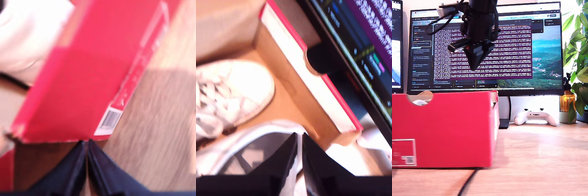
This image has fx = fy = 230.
measured distance point (65, 173) to the white shoe at (24, 32) = 73 millimeters.
the white shoe at (24, 32) depth estimate = 116 millimeters.
distance from point (19, 48) to point (51, 140) = 54 millimeters.
point (177, 154) depth = 162 millimeters.
measured depth of point (0, 141) = 80 millimeters.
point (19, 48) vs point (65, 173) closest = Point (65, 173).
measured depth of point (94, 64) = 100 millimeters.
point (33, 133) distance from viewpoint = 85 millimeters.
